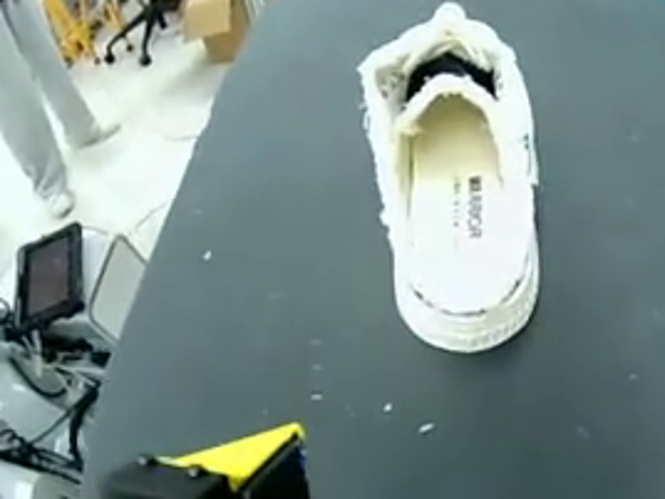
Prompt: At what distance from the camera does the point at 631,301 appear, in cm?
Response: I'd say 24.9 centimeters.

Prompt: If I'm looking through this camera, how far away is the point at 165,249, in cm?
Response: That's 37.8 centimeters.

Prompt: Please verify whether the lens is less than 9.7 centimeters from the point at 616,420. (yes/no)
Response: No.

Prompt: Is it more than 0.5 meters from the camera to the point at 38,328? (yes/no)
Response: Yes.

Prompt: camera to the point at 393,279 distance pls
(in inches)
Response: Its depth is about 12.0 inches.

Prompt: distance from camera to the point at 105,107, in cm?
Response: Maybe 218.6 centimeters.

